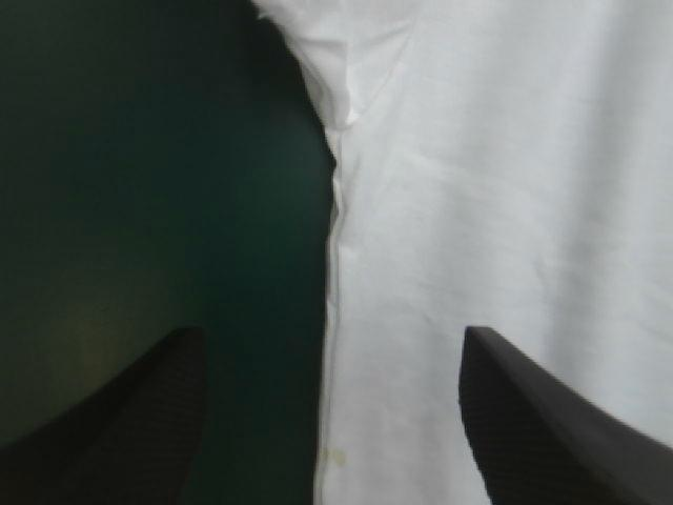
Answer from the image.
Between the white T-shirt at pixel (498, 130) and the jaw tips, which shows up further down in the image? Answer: The jaw tips
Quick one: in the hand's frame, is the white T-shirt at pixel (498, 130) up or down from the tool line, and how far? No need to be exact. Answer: 0.04 m up
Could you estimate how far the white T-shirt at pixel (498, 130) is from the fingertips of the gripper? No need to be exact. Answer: Approximately 0.09 m
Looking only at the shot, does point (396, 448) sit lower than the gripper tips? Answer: Yes
